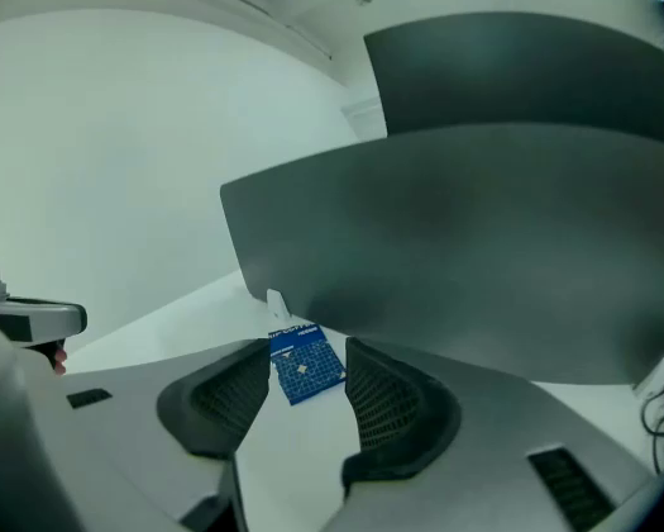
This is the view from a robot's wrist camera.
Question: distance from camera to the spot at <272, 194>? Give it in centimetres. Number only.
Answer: 22.7

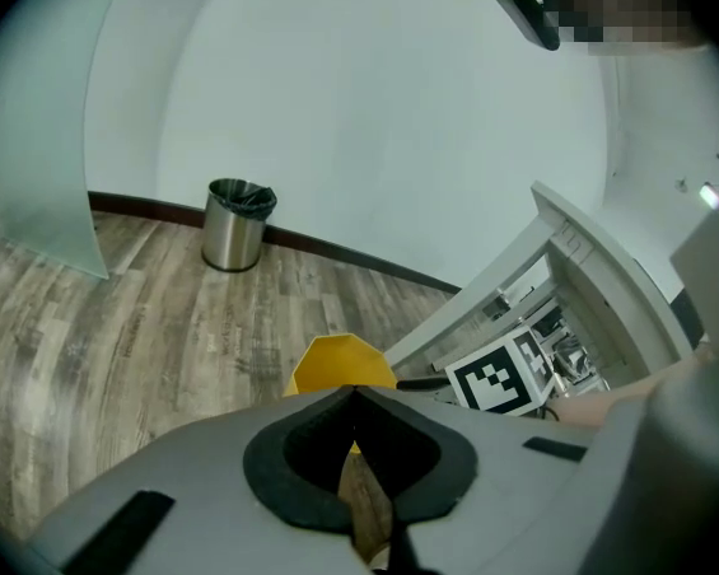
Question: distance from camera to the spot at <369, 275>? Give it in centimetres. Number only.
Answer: 123.6

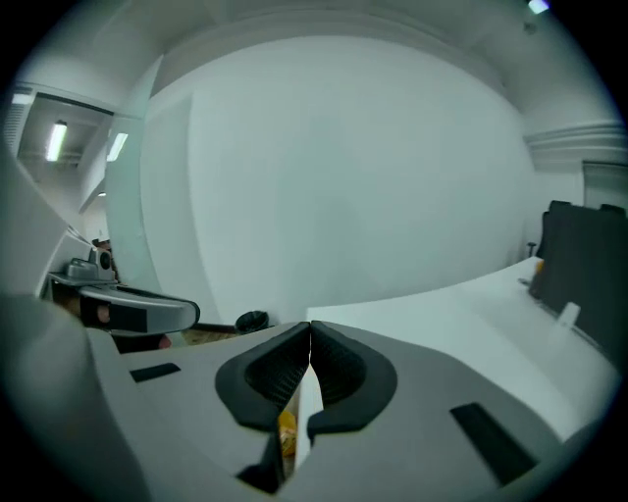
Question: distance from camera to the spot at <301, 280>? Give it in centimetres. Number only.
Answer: 102.3

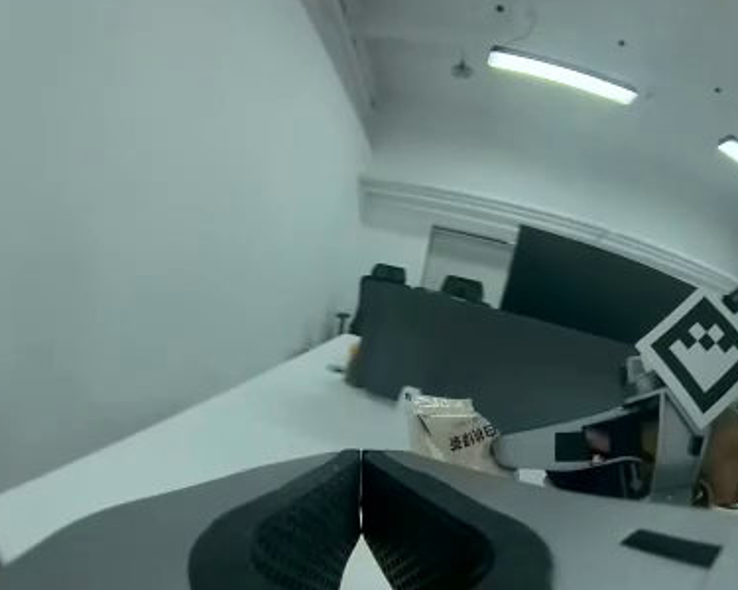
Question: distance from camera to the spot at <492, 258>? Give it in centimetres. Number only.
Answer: 351.0

